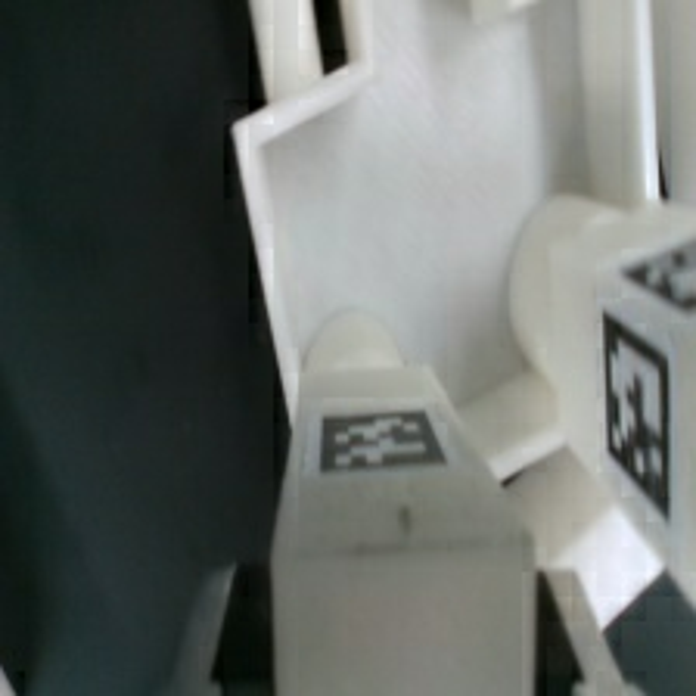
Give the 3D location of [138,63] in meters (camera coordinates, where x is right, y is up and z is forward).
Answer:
(-0.059, 0.043, 0.136)

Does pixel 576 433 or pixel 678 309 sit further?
pixel 576 433

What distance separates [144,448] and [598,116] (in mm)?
149

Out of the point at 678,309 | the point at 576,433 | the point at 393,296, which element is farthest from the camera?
the point at 393,296

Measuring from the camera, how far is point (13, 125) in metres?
0.134

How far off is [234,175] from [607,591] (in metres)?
0.131

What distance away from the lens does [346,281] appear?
0.151m

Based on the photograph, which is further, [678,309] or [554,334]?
[554,334]

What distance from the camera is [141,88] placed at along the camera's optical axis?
137mm

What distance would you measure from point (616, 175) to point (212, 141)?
0.386ft

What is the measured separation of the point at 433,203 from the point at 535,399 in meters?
0.046

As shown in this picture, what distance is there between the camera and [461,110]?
14.8cm

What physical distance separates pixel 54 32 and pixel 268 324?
2.85 inches

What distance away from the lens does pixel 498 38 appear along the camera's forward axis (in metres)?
0.146

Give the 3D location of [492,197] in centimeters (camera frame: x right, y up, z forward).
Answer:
(4.3, 2.5, 15.3)

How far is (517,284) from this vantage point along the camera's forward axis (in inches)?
6.13

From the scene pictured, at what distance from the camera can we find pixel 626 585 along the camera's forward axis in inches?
5.83

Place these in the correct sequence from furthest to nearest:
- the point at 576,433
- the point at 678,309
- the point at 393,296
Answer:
the point at 393,296
the point at 576,433
the point at 678,309

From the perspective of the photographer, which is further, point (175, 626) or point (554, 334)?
point (175, 626)

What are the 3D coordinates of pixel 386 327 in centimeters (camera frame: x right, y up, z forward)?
(1.1, 0.3, 15.5)

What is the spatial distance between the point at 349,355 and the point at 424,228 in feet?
0.110

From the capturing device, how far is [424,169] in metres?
0.149

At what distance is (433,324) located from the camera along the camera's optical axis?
15.7 cm
